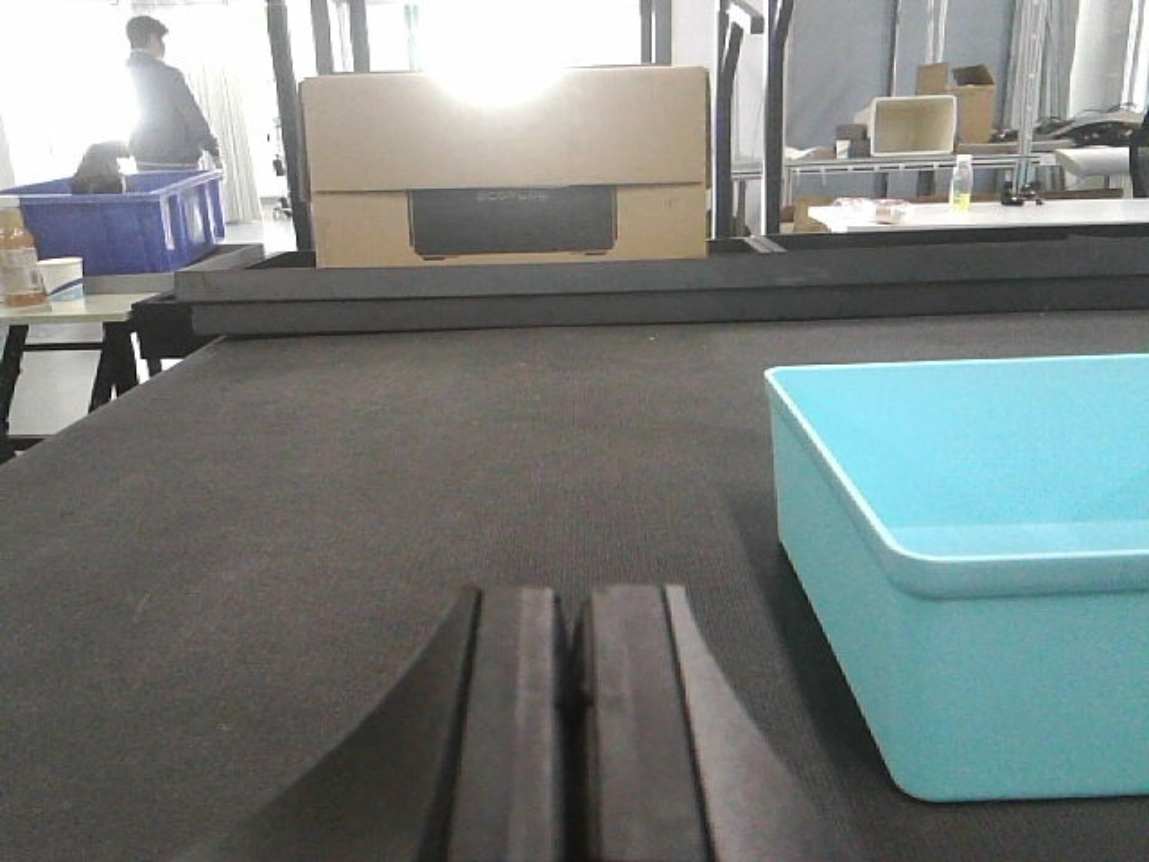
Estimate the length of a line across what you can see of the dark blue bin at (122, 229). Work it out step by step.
True size ~ 14.1 cm
Edge pixels: (120, 195), (125, 276)
Size in pixels = sqrt((125 - 120)**2 + (276 - 195)**2) = 81 px
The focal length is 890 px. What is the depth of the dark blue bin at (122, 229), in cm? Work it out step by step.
Depth = focal length * true size / size in pixels = 890 * 14.1 / 81 = 154.9 cm
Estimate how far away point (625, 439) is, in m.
0.680
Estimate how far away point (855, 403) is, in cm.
50.2
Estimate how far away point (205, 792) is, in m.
0.333
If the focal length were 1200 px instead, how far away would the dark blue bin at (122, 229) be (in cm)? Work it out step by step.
Depth = focal length * true size / size in pixels = 1200 * 14.1 / 81 = 208.9 cm
